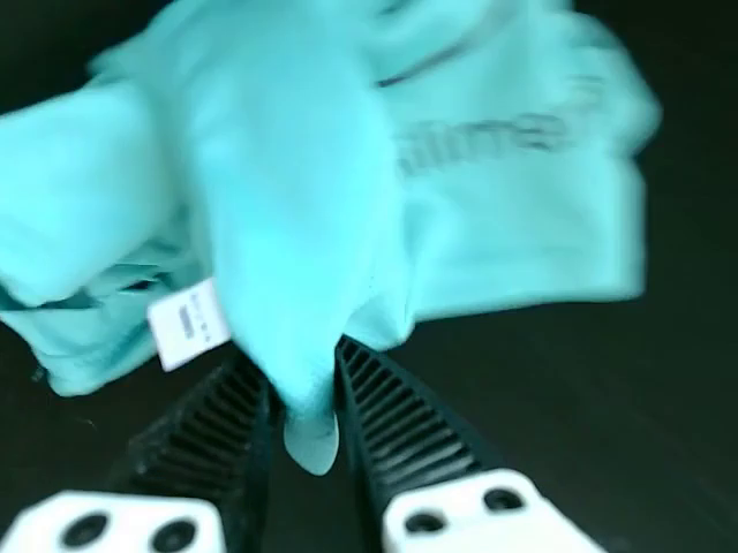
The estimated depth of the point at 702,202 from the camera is 0.186 m.
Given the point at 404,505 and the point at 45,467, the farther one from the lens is the point at 45,467.
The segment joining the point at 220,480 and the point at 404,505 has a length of 0.030 m.
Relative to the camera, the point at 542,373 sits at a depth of 0.198 m.
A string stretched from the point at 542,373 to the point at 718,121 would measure 0.111 m.
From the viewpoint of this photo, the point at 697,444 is 0.180 m away.
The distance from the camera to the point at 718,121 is 0.186 m.
